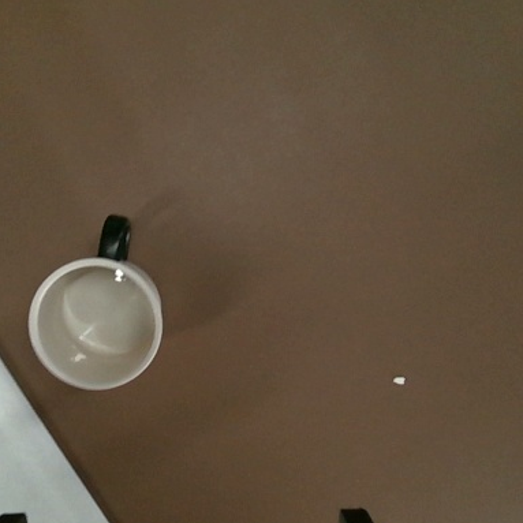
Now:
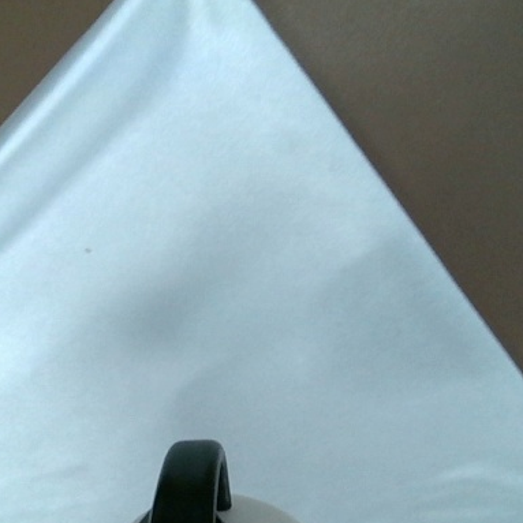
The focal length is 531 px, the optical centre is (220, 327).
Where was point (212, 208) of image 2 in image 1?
out of view
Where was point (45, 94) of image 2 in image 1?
out of view
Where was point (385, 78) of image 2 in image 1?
out of view
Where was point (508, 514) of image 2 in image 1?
out of view
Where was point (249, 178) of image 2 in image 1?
out of view
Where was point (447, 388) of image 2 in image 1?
[33, 479]
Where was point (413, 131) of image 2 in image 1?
[12, 323]
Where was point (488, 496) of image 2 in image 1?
out of view
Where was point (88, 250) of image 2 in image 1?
out of view
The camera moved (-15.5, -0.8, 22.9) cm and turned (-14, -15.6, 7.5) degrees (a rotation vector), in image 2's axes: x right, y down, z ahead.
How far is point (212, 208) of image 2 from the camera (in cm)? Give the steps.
Match in image 1: out of view, so can't triangulate
Estimated depth ≈ 28.8 cm
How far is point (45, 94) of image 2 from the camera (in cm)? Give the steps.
Match in image 1: out of view, so can't triangulate
Estimated depth ≈ 27.8 cm
